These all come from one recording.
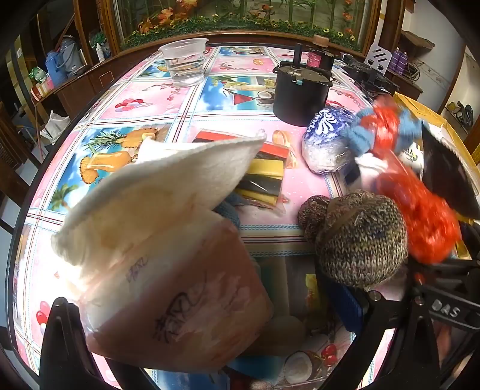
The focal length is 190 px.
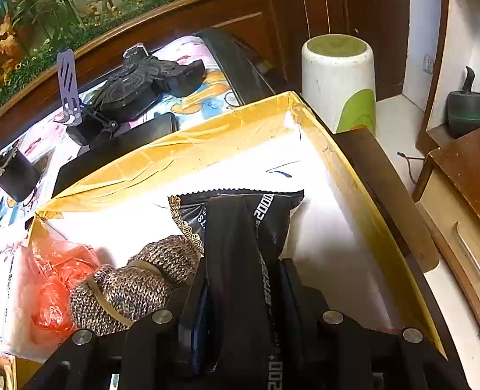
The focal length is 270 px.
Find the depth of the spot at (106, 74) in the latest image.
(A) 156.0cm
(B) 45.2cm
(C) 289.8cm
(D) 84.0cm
(B) 45.2cm
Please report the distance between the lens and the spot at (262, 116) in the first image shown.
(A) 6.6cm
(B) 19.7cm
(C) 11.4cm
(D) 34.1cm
(B) 19.7cm
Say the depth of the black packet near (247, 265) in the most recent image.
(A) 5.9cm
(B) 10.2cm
(B) 10.2cm
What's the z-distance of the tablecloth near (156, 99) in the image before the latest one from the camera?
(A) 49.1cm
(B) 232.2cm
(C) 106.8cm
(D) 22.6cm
(D) 22.6cm
